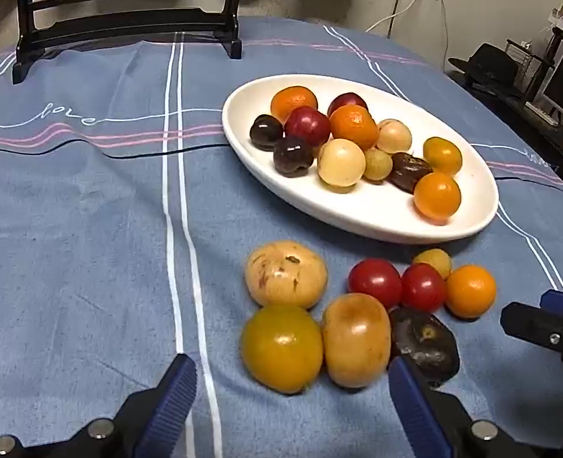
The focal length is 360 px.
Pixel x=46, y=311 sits 16 centimeters from the camera.
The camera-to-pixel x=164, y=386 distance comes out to 9 centimeters.
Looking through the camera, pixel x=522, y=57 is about 115 centimeters away.
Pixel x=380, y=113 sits 39 centimeters from the camera.
